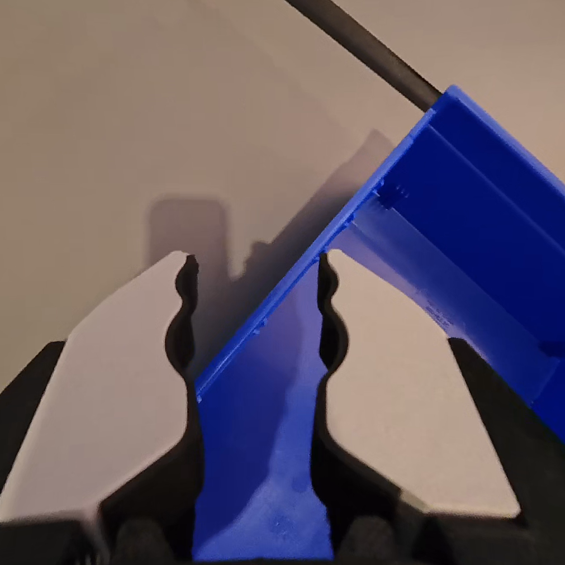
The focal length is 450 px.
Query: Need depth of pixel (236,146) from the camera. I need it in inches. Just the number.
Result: 11.7
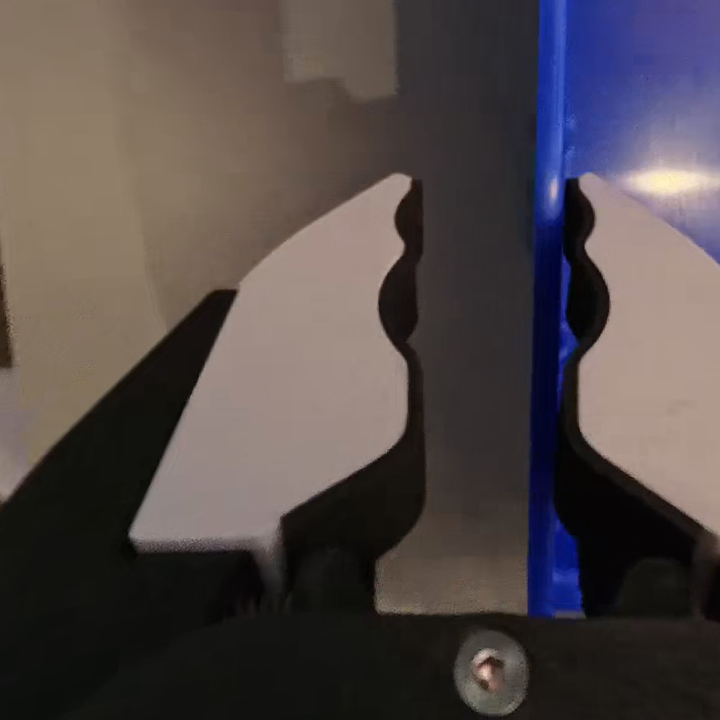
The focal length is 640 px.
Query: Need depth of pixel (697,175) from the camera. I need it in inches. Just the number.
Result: 7.4
